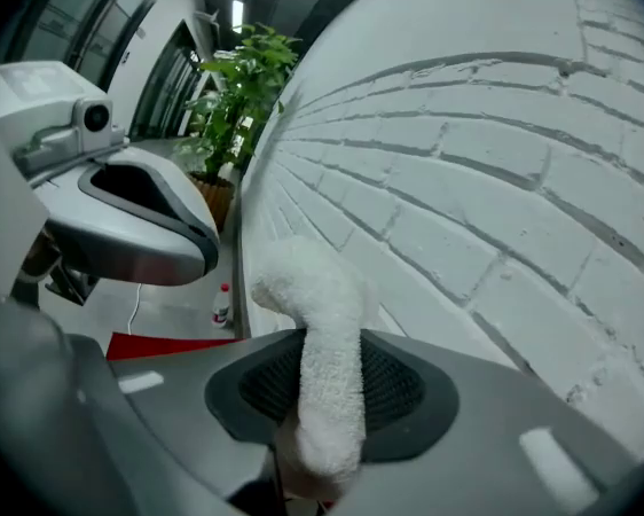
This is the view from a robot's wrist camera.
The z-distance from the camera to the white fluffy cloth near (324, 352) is 8.4 centimeters.
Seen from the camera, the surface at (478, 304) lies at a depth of 11.6 centimeters.
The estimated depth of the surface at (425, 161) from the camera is 17.3 centimeters.
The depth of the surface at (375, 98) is 26.3 centimeters.
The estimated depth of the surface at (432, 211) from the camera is 16.4 centimeters.
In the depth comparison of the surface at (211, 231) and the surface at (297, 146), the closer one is the surface at (211, 231).
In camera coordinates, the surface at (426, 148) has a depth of 17.1 centimeters.
